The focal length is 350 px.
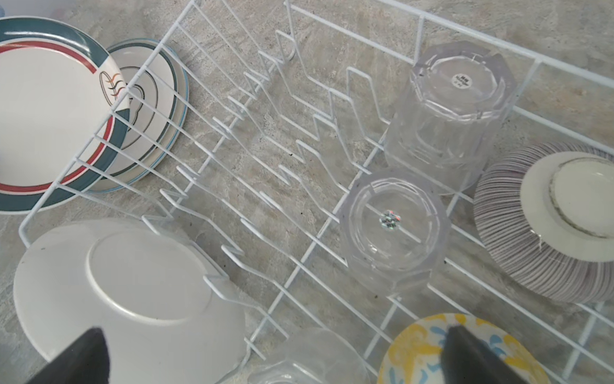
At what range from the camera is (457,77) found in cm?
24.8

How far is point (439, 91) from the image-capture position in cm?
24.6

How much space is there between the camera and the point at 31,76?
348 mm

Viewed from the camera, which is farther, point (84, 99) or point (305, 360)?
point (84, 99)

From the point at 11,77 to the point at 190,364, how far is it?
340mm

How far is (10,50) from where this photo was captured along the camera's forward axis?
0.34 metres

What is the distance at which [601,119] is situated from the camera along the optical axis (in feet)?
1.08

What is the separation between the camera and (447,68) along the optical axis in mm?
251

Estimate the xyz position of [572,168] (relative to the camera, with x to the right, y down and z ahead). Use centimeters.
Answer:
(17.2, -1.6, 24.7)

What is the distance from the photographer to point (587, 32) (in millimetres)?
349

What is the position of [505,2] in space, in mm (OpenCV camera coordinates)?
(209, -189, 373)

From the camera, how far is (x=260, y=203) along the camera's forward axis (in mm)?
378

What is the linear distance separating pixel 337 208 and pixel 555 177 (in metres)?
0.17

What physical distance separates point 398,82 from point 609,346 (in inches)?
10.23

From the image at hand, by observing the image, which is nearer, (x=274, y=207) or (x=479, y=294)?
(x=479, y=294)

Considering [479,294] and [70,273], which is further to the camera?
[479,294]

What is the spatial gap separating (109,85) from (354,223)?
316 millimetres

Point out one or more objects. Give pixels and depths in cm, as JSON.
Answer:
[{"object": "purple-striped bowl", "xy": [561, 224], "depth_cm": 24.6}, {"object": "white plate", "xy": [137, 301], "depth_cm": 24.4}]
